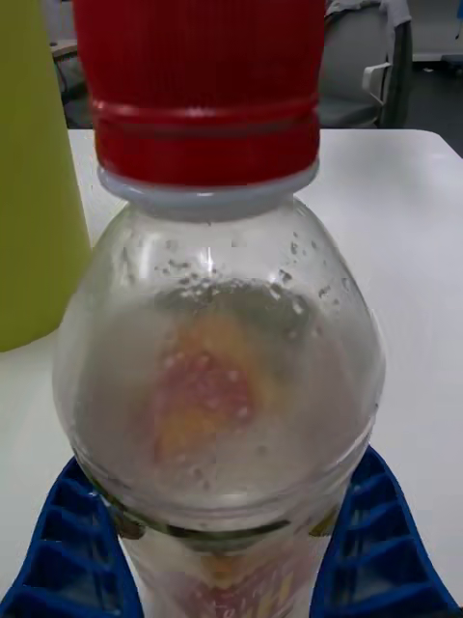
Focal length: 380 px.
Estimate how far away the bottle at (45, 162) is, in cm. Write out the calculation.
Real span ≈ 19.9 cm
Opposite edges: (45, 36), (45, 334)
Apparent span = 334 - 36 = 298 px
Distance from the camera = focal length · real span / apparent span = 380 · 19.9 / 298 = 25.4 cm
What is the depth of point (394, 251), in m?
0.37
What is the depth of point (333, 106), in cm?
227.4
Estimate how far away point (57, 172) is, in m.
0.25
